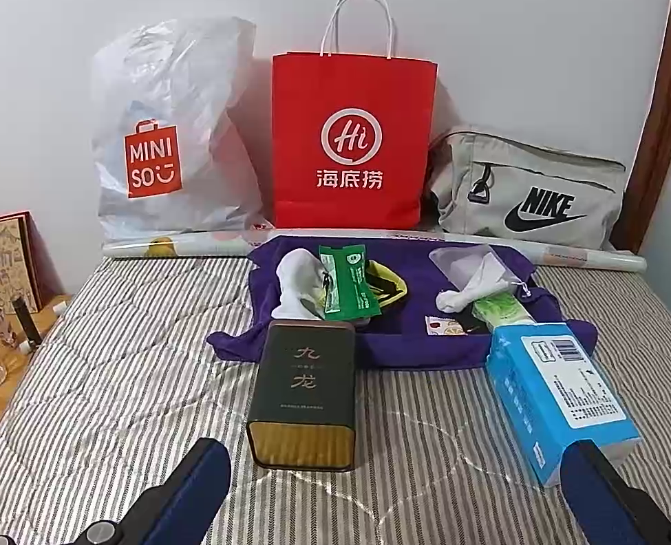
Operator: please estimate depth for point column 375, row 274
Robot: From the lens, point column 375, row 274 is about 50.3 cm away.
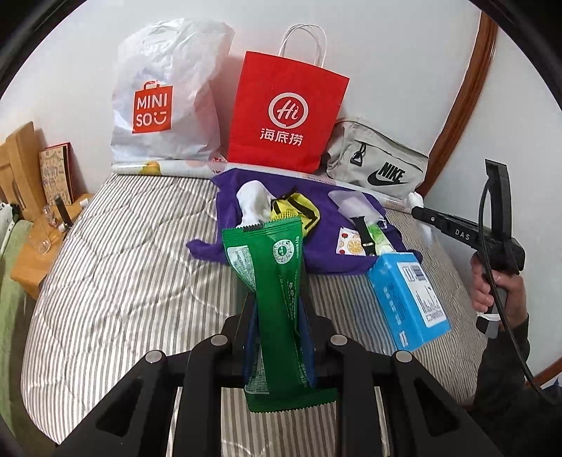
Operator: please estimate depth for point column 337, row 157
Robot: From the lens, point column 337, row 157 is about 50.9 cm away.
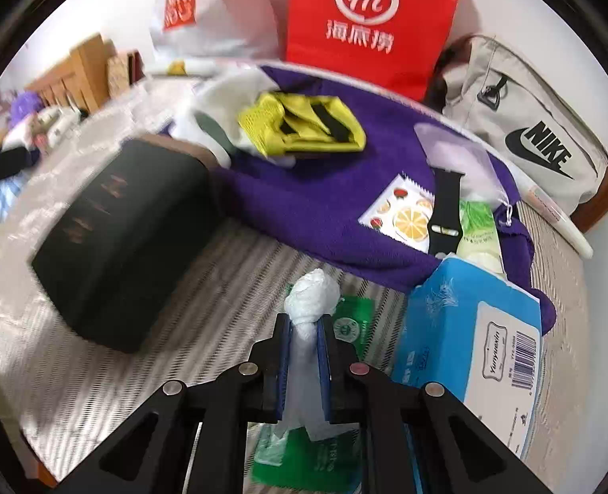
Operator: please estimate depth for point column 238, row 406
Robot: From the lens, point column 238, row 406 is about 5.9 cm away.
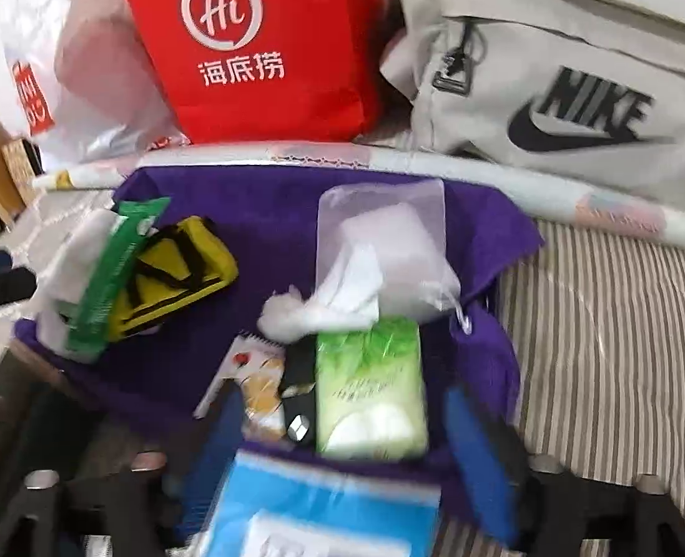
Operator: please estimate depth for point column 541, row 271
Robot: From the lens, point column 541, row 271 is about 24.8 cm away.
